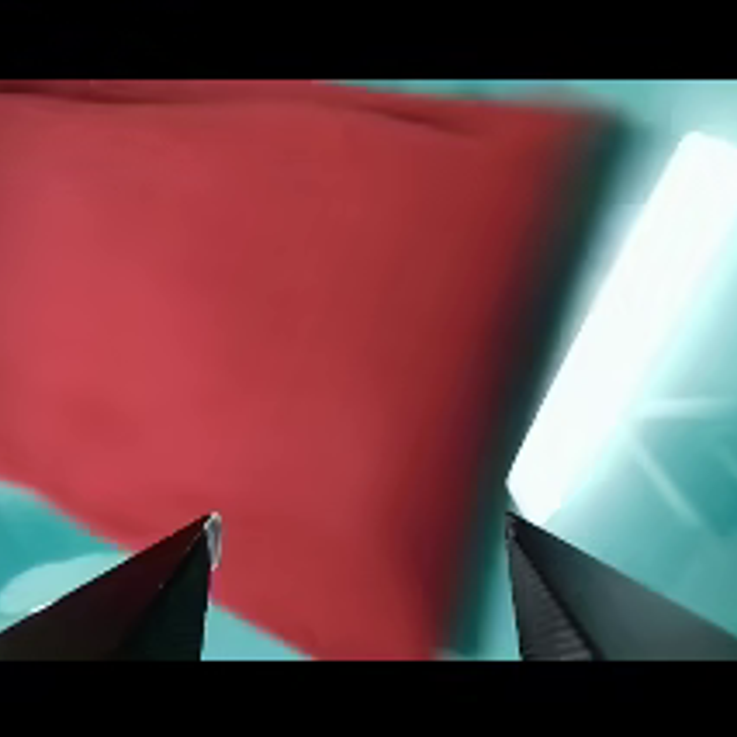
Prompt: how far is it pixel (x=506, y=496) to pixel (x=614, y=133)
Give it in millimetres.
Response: Around 108 mm, point to point.

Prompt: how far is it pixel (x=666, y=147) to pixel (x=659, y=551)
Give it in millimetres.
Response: Around 108 mm, point to point.

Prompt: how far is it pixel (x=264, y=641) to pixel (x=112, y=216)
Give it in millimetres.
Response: Around 181 mm, point to point.

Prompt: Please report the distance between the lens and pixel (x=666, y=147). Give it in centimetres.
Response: Roughly 21.5 cm.

